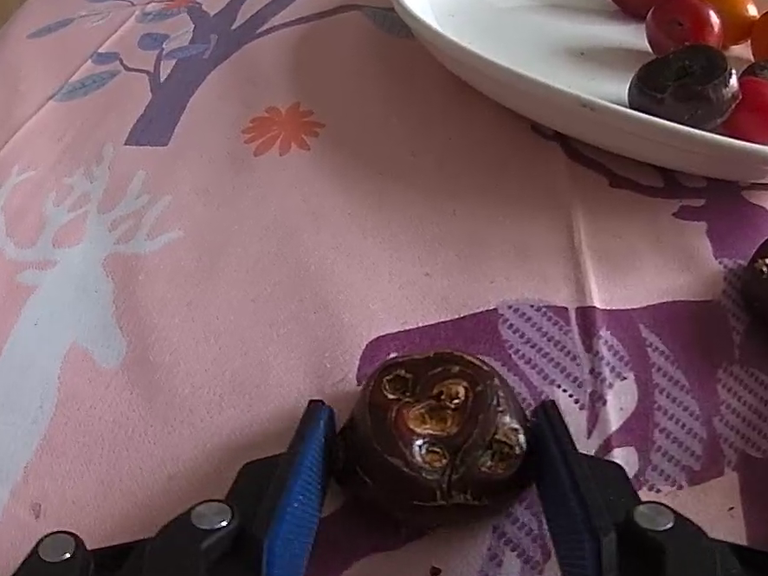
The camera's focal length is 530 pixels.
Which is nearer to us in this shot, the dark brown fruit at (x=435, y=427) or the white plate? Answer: the dark brown fruit
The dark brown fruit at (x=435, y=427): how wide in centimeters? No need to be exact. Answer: about 4 cm
